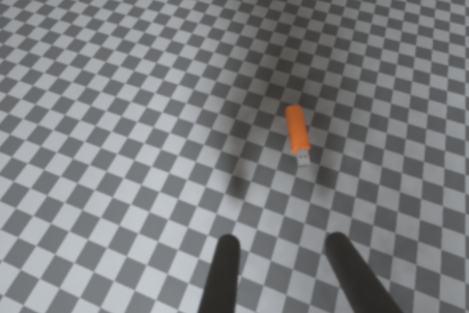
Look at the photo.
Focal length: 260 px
Q: Where does the plug sit, left or right, with respect to the gripper?
A: right
Q: By how much should the gripper move forward to bring its tips level with the plug?
A: 0.059 meters
Q: Would the gripper still be short of point x=439, y=16 after advancing 0.06 meters in the direction it points?
A: yes
